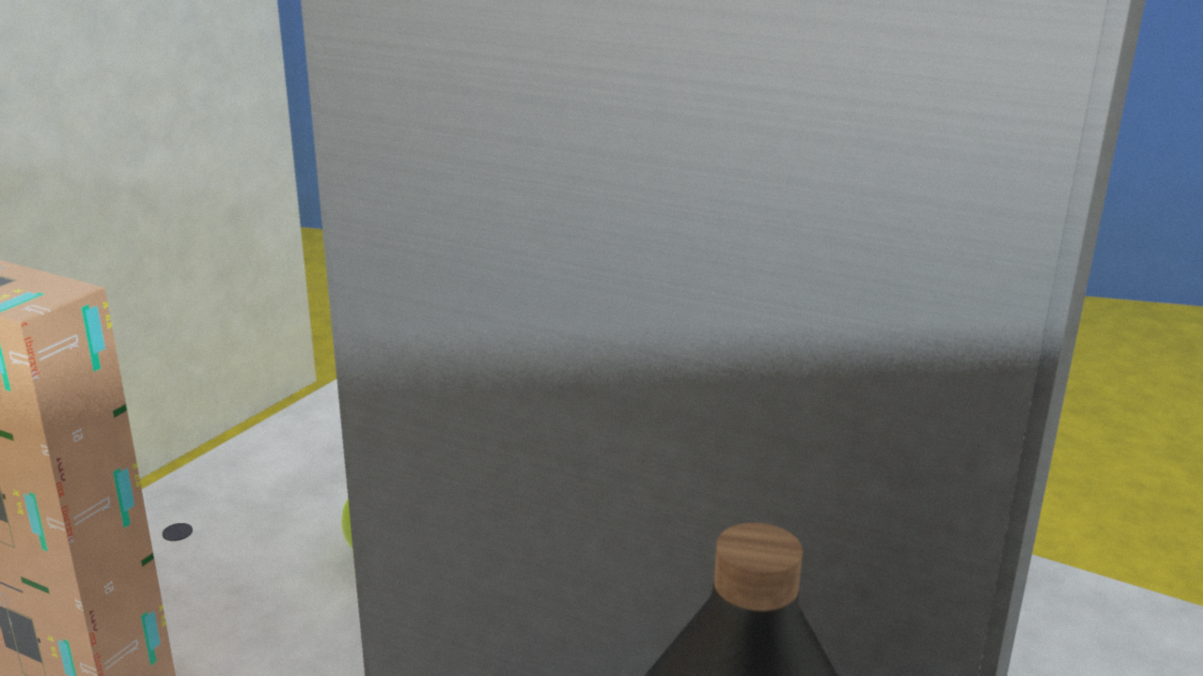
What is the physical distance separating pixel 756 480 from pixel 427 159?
0.675 ft

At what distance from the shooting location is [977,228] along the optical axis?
1.424ft

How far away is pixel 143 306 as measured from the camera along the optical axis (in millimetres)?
2579

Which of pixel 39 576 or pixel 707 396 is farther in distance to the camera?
pixel 39 576

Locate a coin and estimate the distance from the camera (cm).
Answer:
(177, 531), 94.8 cm

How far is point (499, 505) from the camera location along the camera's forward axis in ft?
1.946

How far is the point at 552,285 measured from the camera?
0.527m

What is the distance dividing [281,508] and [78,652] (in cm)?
31.5

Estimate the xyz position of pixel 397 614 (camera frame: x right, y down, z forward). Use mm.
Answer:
(-115, 155, 659)

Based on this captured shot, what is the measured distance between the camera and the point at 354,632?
84.2 centimetres

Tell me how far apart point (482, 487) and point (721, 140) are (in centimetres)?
22.7

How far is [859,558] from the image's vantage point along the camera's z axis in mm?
512

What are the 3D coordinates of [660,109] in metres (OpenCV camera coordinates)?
(0.024, -0.092, 0.471)

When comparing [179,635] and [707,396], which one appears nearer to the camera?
[707,396]

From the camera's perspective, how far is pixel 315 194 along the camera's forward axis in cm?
414.4

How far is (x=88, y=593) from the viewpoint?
0.654 m

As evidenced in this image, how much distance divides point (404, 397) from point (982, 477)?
0.281 metres

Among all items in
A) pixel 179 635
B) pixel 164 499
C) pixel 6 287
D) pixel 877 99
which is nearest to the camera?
pixel 877 99
